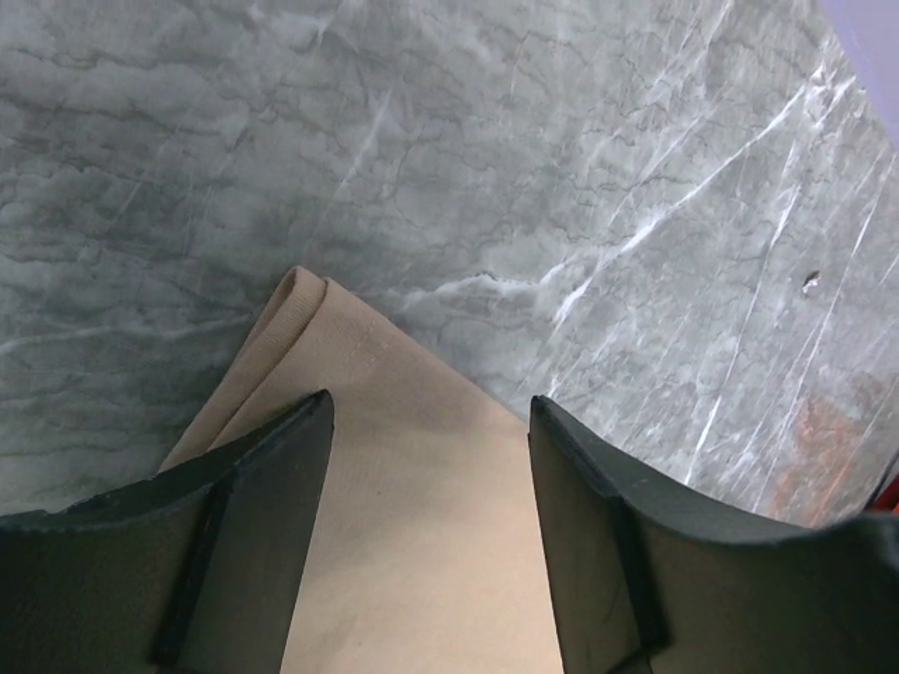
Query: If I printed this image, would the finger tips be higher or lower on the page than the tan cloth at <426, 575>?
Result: Higher.
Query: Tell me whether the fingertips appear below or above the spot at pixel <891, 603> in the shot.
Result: Above.
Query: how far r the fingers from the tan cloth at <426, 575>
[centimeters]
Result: Around 8.2 cm.
